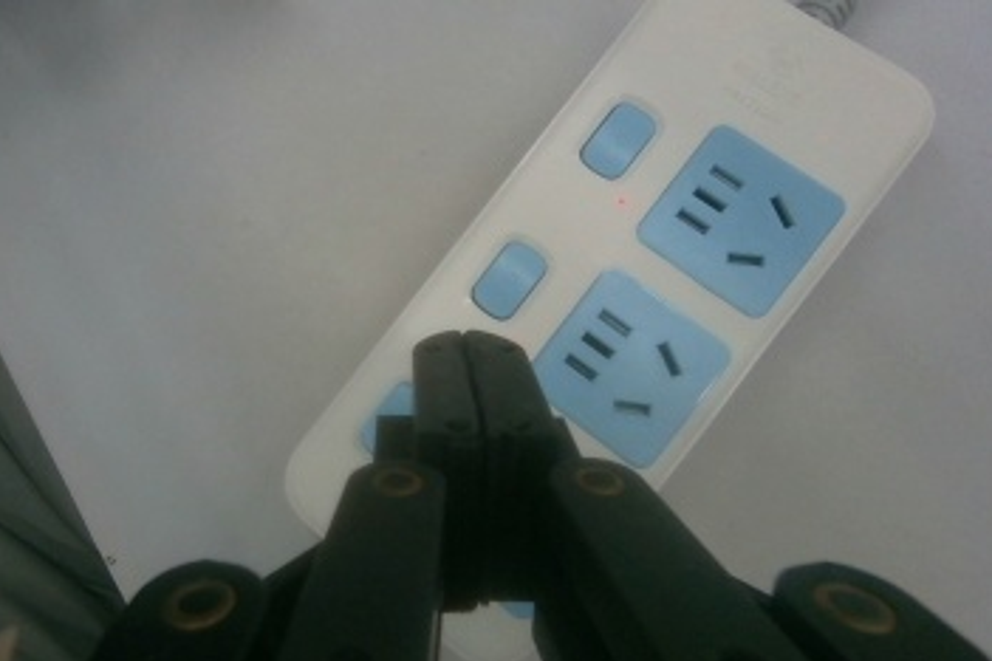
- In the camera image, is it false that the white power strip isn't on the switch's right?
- yes
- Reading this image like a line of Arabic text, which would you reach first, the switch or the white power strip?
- the white power strip
